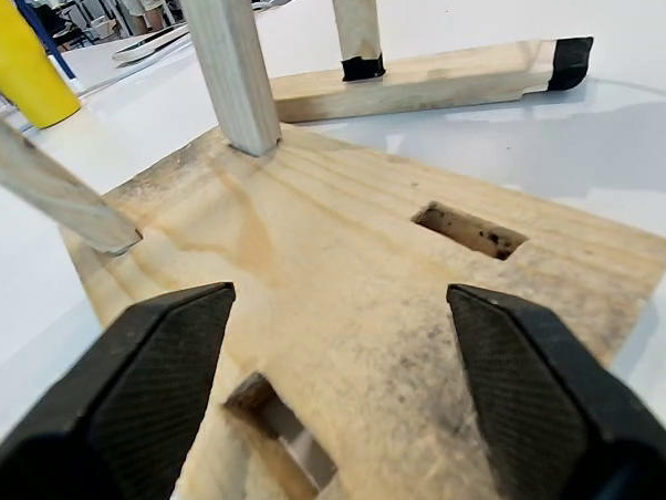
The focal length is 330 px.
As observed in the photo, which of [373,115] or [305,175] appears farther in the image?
[373,115]

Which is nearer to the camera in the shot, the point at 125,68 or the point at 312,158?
the point at 312,158

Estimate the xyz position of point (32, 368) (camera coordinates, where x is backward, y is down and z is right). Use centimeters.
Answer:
(-15.6, 5.6, -14.2)

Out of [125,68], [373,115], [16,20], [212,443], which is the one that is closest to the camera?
[212,443]

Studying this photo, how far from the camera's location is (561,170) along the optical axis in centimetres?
15.9

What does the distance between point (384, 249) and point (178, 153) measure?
169 millimetres

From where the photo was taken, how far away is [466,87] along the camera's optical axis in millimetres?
210

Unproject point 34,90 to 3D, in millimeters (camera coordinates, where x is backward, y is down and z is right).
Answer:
(-446, -207, -387)

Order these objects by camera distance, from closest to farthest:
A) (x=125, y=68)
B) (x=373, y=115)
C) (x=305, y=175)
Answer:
1. (x=305, y=175)
2. (x=373, y=115)
3. (x=125, y=68)

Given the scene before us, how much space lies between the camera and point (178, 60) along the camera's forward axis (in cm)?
54.2

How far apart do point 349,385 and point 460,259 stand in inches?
2.12

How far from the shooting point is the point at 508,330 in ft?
0.21

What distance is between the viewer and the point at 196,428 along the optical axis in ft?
0.25

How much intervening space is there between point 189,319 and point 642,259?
0.12m

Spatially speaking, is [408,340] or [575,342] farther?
[408,340]

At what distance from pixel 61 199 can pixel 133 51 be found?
0.62 m

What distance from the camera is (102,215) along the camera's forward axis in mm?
152

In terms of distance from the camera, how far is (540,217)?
112mm

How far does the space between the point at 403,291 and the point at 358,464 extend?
0.05 metres

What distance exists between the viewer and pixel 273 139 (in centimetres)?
19.6

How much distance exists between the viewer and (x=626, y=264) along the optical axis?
93 mm

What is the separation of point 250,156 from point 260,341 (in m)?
0.12

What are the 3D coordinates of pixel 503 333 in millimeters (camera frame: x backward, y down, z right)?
(-66, 17, 34)
